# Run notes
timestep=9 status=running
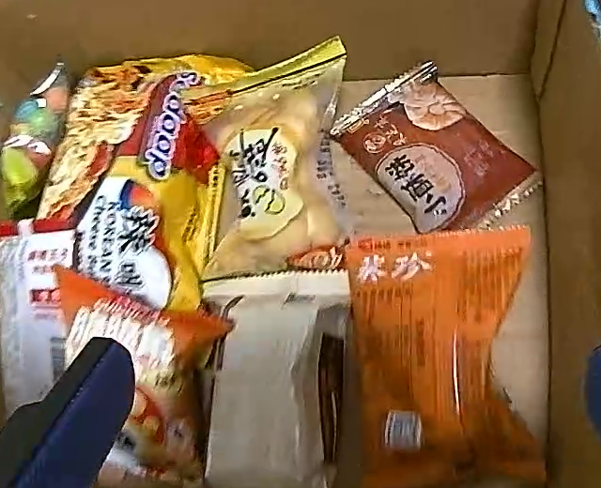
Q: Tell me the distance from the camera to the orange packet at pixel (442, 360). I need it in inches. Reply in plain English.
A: About 8.6 in from the camera.
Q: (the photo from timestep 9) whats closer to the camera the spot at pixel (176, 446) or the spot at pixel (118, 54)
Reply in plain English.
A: The spot at pixel (176, 446) is nearer.
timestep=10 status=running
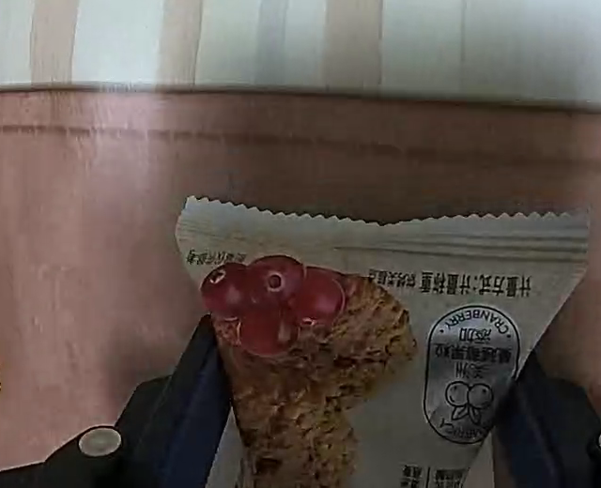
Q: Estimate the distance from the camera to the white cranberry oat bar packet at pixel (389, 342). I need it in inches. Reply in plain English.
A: Roughly 3.9 in from the viewpoint.
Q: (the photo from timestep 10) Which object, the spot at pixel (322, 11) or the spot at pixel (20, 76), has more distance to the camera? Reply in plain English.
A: Looks like the spot at pixel (20, 76).
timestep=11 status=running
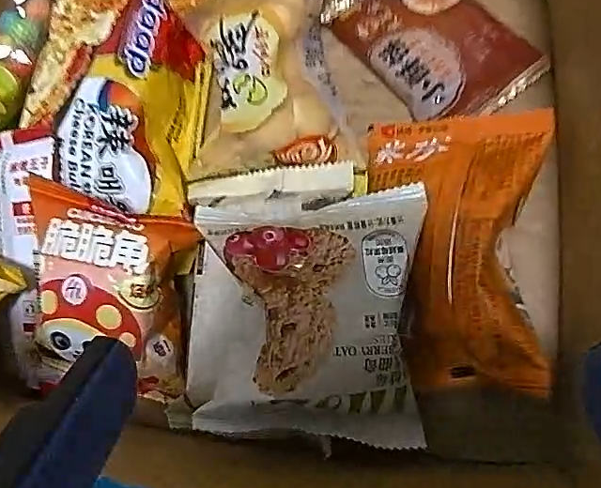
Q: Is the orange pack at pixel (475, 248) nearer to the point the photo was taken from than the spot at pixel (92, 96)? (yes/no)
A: yes
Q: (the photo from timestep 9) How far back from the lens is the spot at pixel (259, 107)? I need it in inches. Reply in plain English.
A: Looks like 10.6 in.
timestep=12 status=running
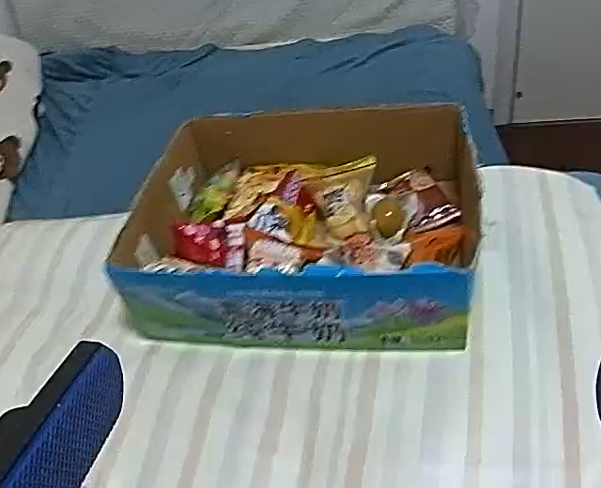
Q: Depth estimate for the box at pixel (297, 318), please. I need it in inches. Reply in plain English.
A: Roughly 20.2 in from the viewpoint.
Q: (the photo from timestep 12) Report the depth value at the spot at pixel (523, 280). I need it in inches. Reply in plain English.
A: Close to 21.6 in.
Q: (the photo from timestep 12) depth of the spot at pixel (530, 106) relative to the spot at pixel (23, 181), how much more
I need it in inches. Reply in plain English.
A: Around 28.1 in, I think.
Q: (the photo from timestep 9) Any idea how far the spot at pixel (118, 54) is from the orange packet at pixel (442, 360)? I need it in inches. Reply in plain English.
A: Looks like 9.4 in.
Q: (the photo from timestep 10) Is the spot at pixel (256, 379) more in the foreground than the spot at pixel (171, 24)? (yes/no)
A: yes
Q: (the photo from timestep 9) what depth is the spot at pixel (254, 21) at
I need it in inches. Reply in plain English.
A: 10.9 in, roughly.
